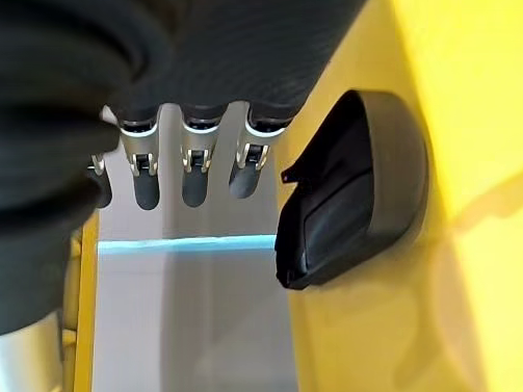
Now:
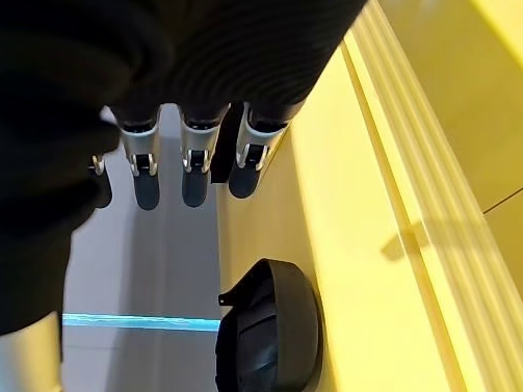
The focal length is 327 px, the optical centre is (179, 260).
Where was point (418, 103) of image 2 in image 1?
out of view
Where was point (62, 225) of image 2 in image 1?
on the gripper
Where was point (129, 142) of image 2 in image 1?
on the gripper
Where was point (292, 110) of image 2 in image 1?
on the gripper
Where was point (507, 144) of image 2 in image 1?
out of view
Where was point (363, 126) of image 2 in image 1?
out of view
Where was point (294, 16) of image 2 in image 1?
on the gripper
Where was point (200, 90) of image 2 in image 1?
on the gripper
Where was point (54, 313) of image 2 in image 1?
on the gripper
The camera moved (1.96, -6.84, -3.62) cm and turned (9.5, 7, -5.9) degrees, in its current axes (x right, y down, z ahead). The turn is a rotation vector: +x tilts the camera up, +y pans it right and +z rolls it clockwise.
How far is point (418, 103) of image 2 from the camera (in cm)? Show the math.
Match in image 1: out of view, so can't triangulate
Depth ~ 22.9 cm
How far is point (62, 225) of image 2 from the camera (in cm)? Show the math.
Match in image 1: it moves with the camera, so can't triangulate
Depth ~ 6.2 cm
